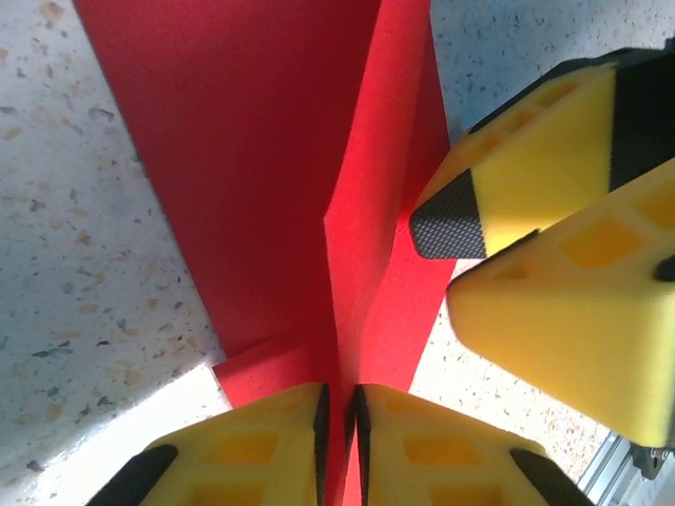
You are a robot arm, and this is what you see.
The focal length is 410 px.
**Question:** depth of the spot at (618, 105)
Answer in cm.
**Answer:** It's 10.4cm away.

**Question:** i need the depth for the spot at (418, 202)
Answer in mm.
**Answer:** The depth is 117mm.

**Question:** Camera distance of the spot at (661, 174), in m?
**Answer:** Approximately 0.070m.

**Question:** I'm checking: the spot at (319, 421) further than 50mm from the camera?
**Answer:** yes

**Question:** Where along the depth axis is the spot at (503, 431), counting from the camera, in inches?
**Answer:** Its depth is about 2.6in.

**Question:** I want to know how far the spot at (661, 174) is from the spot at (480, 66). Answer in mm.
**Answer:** About 91mm.

